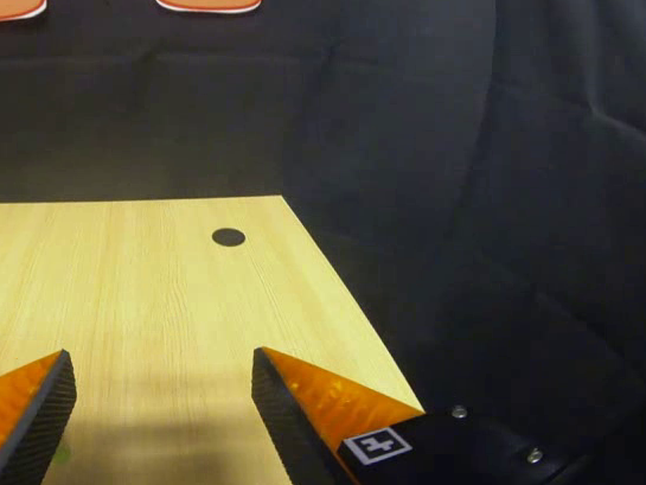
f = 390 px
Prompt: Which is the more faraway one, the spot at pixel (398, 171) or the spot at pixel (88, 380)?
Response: The spot at pixel (398, 171)

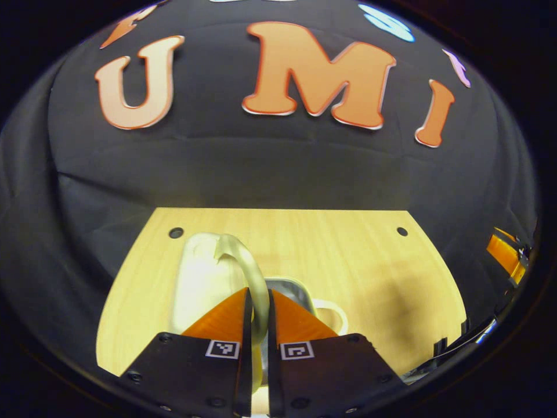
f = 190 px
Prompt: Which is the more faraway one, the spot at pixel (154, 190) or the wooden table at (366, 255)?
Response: The spot at pixel (154, 190)

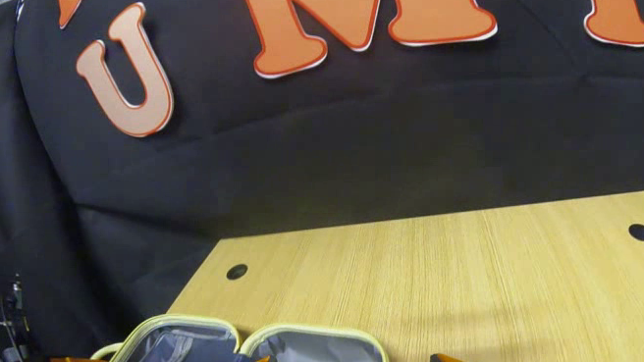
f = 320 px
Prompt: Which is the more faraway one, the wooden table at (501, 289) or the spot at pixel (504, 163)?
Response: The spot at pixel (504, 163)

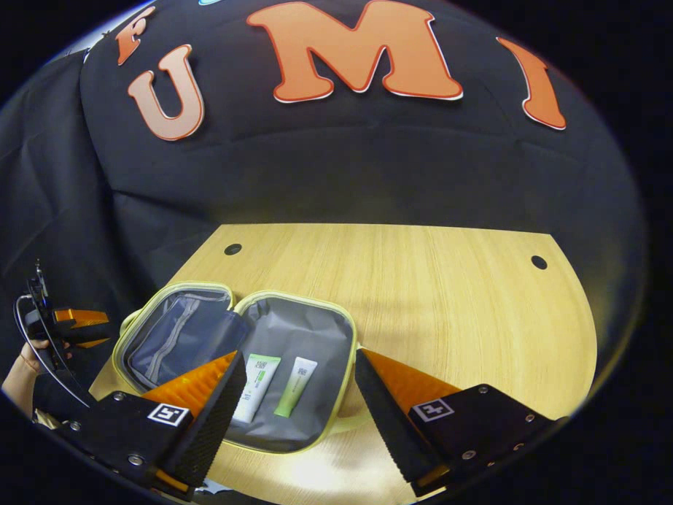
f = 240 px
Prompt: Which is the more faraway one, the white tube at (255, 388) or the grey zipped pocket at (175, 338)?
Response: The grey zipped pocket

